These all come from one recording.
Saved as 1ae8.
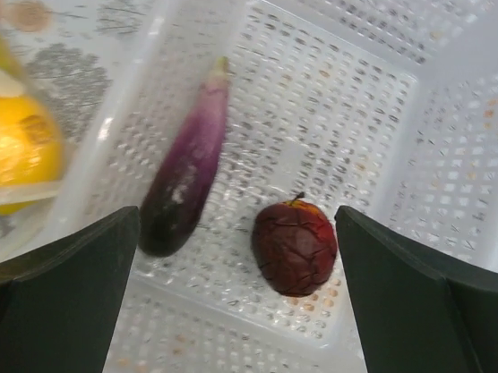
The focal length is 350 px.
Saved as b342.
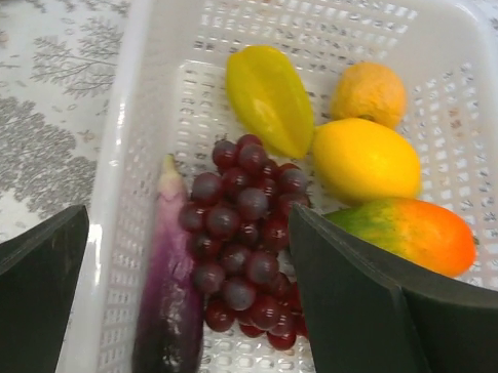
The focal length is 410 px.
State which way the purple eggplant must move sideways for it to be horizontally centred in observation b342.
Right
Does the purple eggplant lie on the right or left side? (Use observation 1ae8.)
Left
